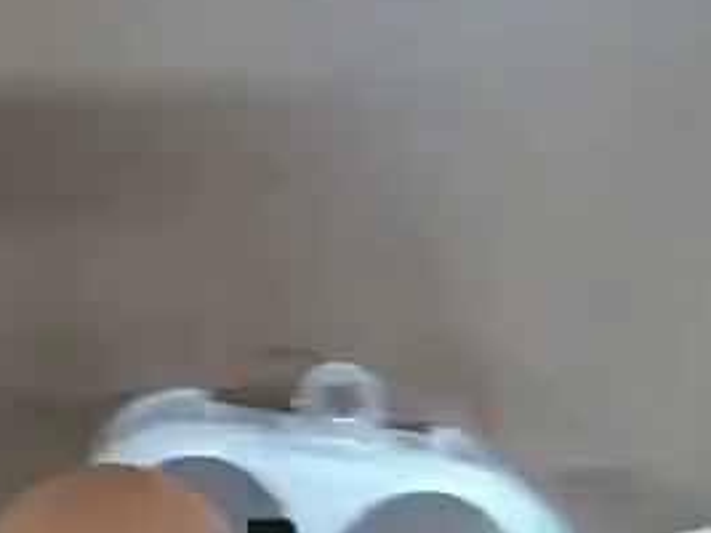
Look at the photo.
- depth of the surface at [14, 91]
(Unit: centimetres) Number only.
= 21.6
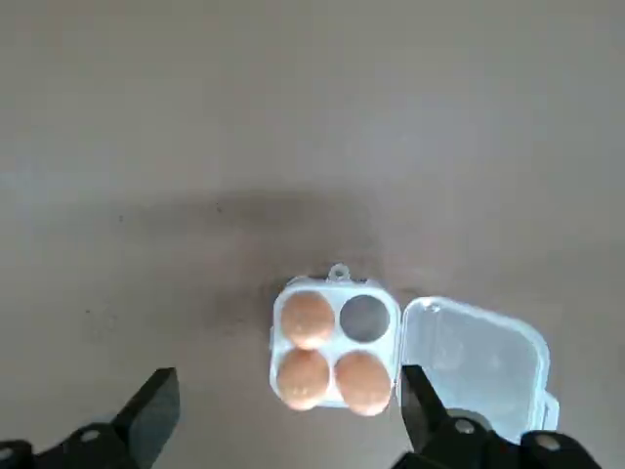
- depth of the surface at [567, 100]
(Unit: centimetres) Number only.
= 30.7
